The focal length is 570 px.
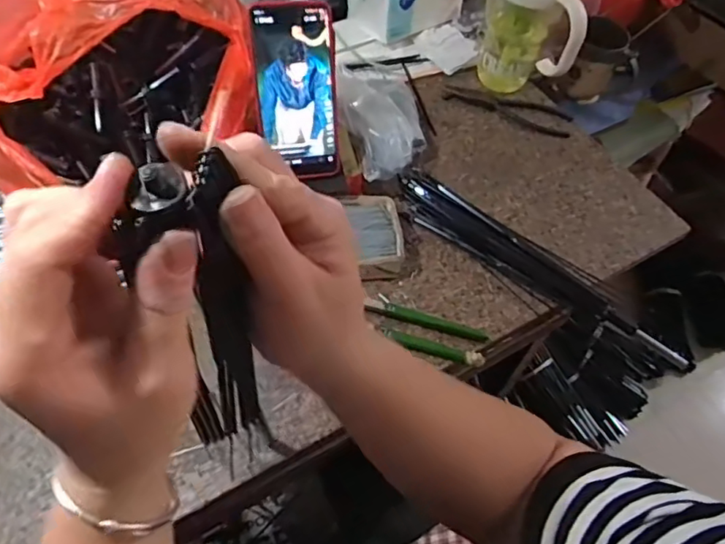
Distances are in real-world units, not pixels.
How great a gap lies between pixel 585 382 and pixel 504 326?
2.747 feet

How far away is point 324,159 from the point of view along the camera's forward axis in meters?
0.589

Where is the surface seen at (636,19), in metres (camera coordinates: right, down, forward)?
(0.438, -0.403, 0.895)

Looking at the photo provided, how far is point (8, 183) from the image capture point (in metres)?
0.562

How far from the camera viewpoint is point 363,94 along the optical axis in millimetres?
639

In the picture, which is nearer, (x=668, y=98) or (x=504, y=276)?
(x=504, y=276)

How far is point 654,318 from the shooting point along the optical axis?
1403mm

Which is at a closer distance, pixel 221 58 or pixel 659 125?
pixel 221 58

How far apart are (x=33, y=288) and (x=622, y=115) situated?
0.913 metres

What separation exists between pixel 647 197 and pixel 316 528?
3.018 feet

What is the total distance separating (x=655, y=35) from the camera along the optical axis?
3.341 feet

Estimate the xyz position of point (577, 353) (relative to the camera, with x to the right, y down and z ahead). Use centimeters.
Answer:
(49.3, 18.6, 130.0)

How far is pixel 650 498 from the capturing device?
29.6cm

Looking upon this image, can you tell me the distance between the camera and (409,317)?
0.577 m

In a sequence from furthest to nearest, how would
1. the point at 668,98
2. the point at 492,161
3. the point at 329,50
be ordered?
1. the point at 668,98
2. the point at 492,161
3. the point at 329,50

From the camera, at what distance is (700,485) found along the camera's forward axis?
1.375 metres

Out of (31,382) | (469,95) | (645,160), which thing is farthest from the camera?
(645,160)

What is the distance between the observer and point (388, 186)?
668 mm

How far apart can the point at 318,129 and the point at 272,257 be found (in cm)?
38.2

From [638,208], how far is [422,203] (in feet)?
0.897

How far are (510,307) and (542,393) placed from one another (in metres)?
0.713

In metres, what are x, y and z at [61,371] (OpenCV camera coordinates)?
(-0.096, 0.032, 0.187)

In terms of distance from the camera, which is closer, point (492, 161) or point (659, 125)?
point (492, 161)
